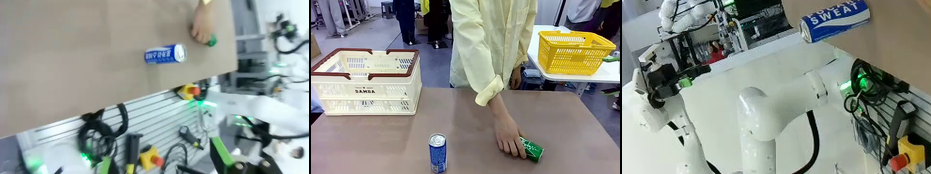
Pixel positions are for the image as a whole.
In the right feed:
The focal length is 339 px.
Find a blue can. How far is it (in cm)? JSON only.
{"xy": [834, 21], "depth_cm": 59.8}
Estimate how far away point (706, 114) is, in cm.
202.5
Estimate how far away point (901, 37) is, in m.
0.52
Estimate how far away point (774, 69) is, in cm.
200.5
